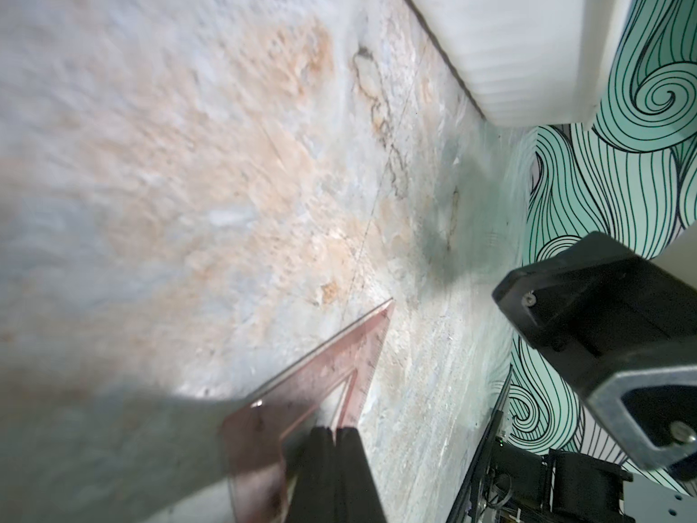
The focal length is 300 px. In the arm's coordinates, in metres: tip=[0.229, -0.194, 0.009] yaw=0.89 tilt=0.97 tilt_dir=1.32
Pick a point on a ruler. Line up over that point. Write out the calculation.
Ruler: at (340, 364)
Where the gripper would land: (318, 434)
Error right in the picture ≈ 0.011 m
Error up in the picture ≈ 0.019 m
Picture right, in the arm's axes = (cos(yaw), sin(yaw)) = (cos(0.89), sin(0.89)) = (0.629, 0.777)
Picture up, in the arm's axes = (-sin(yaw), cos(yaw)) = (-0.777, 0.629)
Move = error right * picture right + error up * picture up = 0.011 * (0.629, 0.777) + 0.019 * (-0.777, 0.629) = (-0.008, 0.020) m
Goal = tip + move = (0.229, -0.194) + (-0.008, 0.020) = (0.221, -0.174) m
Length of the move = sqrt((-0.008)^2 + 0.020^2) = 0.022 m
Lined up before the move (within 0.02 m)? 0.022 >= 0.02, so no
